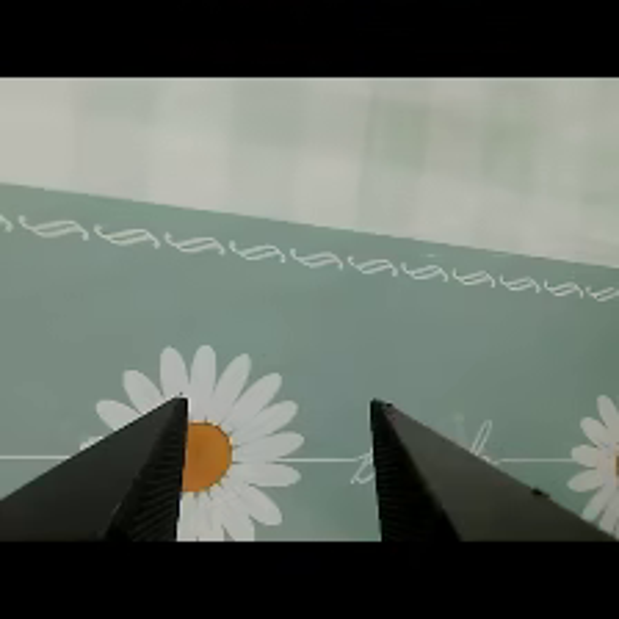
> What is the depth value of the spot at <454, 181>? Report lengths in millimeters.
389
> What is the depth value of the spot at <512, 194>? Report lengths in millimeters.
403
> What is the depth value of the spot at <167, 183>? Report lengths in millimeters.
335
> What is the depth value of the spot at <40, 286>? Report lengths in millimeters.
318
> What is the depth value of the spot at <391, 330>? Report lengths in millimeters.
383
> What is the depth value of the spot at <161, 355>? Report lengths in millimeters.
340
> Give me the depth of the spot at <197, 211>. Report lengths in millimeters.
341
